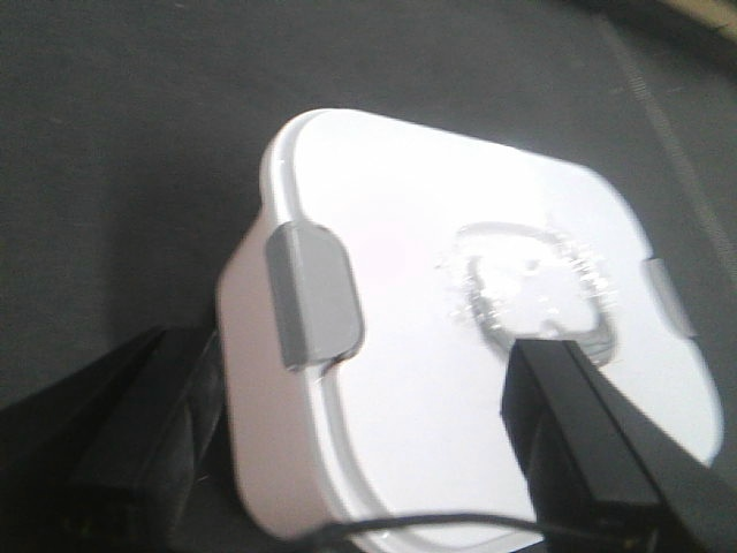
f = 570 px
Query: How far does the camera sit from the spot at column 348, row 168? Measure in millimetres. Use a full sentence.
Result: The spot at column 348, row 168 appears at a camera distance of 297 millimeters.
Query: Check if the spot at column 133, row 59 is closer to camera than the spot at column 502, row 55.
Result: yes
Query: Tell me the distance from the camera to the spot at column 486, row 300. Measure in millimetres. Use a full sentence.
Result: The picture puts the spot at column 486, row 300 at a depth of 297 millimeters.
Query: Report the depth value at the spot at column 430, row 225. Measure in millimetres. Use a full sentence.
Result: The spot at column 430, row 225 lies at roughly 305 millimeters from the camera.
